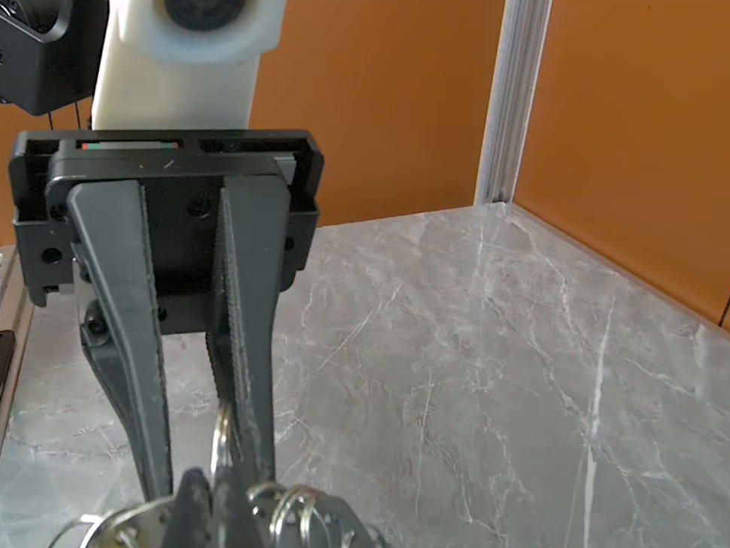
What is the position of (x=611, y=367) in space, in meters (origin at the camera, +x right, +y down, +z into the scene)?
(0.217, 0.076, 0.587)

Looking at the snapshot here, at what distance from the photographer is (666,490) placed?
1.566ft

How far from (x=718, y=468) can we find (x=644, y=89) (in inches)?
15.93

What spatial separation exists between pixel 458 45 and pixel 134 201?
76.5 cm

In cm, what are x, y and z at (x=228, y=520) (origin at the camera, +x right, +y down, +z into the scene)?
(-2.1, 3.5, 8.0)

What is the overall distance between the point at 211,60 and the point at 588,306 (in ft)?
2.028

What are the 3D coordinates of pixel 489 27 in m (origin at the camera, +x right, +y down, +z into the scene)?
(0.178, -0.348, 0.812)

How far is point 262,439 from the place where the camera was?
123 mm

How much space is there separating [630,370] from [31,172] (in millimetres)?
573

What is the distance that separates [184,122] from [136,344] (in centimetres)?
8.8

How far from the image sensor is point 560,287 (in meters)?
0.699

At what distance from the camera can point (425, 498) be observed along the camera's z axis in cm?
43.1

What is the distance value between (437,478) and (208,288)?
32.2 cm

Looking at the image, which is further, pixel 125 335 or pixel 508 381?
pixel 508 381

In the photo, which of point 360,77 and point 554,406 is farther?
point 360,77

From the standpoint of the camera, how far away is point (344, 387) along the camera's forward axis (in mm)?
511

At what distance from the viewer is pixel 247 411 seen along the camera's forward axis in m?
0.125

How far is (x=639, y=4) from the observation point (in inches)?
27.09

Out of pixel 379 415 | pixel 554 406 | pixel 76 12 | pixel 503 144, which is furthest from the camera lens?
pixel 503 144

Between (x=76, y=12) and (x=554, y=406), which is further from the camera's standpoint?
(x=554, y=406)

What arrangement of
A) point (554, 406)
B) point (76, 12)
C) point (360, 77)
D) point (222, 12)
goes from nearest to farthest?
point (222, 12) → point (76, 12) → point (554, 406) → point (360, 77)

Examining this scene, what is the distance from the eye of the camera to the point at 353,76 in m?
0.753

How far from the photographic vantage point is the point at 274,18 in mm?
116
